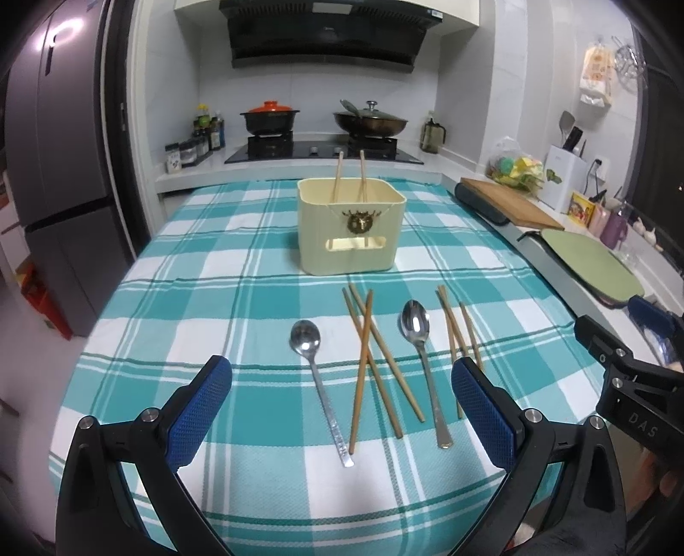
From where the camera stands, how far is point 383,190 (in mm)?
453

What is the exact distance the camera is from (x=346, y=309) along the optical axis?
0.37 metres

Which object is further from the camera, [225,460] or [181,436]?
[225,460]

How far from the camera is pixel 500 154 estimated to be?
0.83 metres

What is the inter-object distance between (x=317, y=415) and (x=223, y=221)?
49.4 centimetres

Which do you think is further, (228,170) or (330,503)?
(228,170)

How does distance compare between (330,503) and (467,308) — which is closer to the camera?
(330,503)

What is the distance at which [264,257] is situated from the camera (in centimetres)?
45.5

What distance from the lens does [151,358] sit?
0.883 ft

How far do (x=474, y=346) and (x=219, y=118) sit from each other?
136.3cm

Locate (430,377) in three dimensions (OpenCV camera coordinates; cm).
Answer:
(10.6, 11.0, 28.2)

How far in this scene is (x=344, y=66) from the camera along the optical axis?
39.14 inches

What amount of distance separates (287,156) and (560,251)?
89.1 centimetres

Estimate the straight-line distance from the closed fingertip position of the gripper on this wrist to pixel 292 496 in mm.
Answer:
162

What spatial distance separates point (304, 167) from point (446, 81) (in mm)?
967

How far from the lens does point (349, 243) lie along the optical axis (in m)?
0.40

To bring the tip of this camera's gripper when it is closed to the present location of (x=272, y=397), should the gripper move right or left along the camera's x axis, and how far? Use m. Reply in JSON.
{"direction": "left", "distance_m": 0.071}

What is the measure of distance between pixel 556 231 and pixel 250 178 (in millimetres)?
920

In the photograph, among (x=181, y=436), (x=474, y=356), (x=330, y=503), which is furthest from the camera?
(x=474, y=356)

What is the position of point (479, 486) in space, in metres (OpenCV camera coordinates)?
(0.135, 0.196, 0.172)

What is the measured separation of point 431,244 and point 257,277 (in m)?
0.35

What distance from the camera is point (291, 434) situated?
0.22 m

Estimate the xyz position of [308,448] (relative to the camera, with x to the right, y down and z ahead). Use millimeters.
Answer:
(-30, 156, 213)

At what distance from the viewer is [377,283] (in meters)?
0.42

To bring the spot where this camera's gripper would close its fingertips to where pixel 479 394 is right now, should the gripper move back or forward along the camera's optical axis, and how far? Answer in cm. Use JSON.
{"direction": "back", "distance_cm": 5.0}

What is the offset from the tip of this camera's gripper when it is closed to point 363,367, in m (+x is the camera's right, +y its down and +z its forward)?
(0.027, 0.060, 0.155)

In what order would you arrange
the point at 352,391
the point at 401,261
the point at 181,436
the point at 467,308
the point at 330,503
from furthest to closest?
the point at 401,261, the point at 467,308, the point at 352,391, the point at 330,503, the point at 181,436
